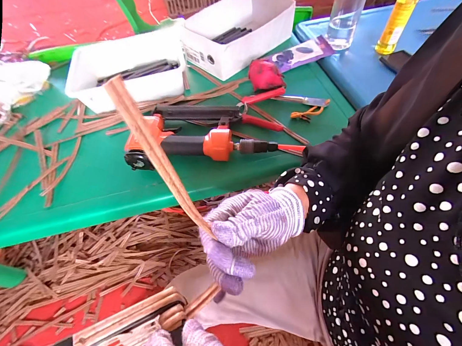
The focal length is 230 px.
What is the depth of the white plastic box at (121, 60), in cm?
57.2
